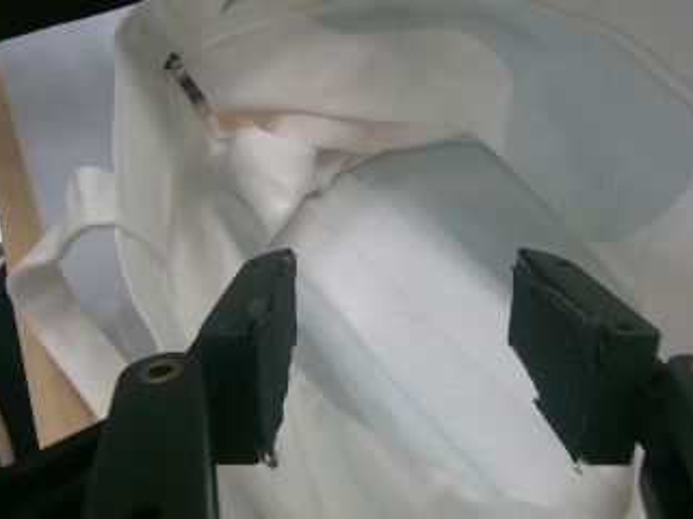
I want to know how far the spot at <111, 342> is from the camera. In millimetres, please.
241 mm

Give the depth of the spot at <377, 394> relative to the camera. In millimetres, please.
208 mm

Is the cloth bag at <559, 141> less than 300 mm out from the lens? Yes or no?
Yes

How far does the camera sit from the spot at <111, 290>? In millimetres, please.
261 mm

